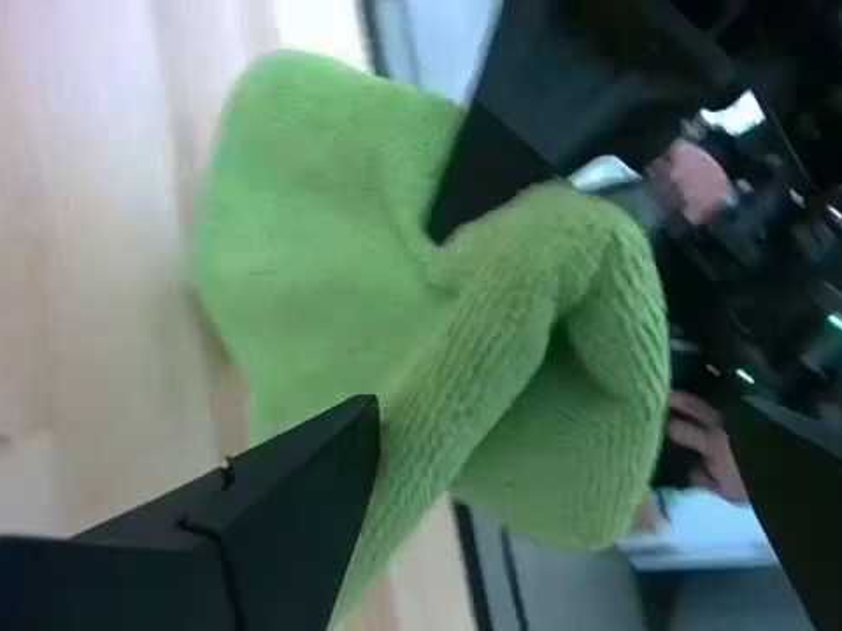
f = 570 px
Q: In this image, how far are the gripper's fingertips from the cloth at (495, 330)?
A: ~21mm
